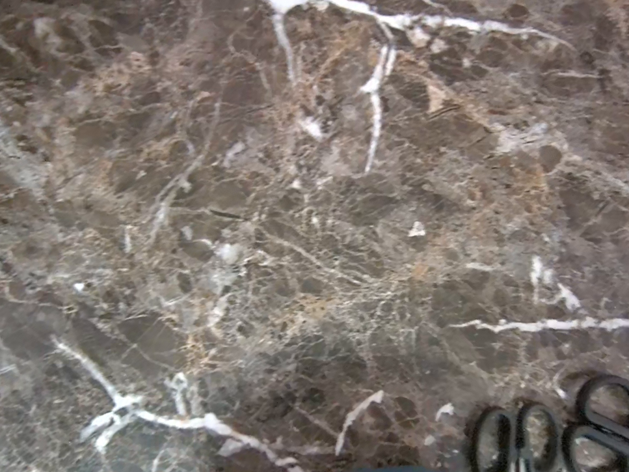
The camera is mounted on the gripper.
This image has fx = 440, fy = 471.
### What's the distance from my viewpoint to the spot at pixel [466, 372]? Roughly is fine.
27 centimeters

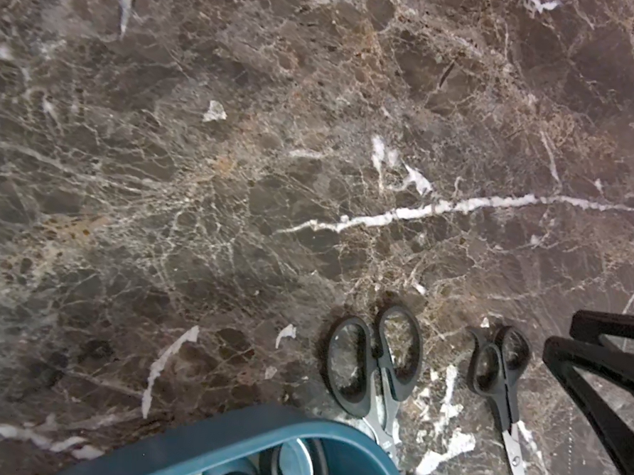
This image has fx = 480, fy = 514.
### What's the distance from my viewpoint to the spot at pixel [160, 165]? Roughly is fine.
22 centimeters

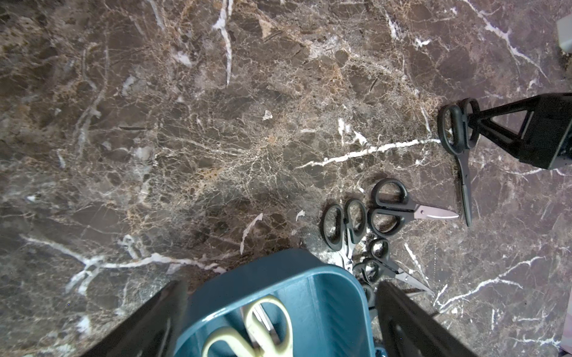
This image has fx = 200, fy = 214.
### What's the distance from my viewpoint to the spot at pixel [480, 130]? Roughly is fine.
28 centimeters

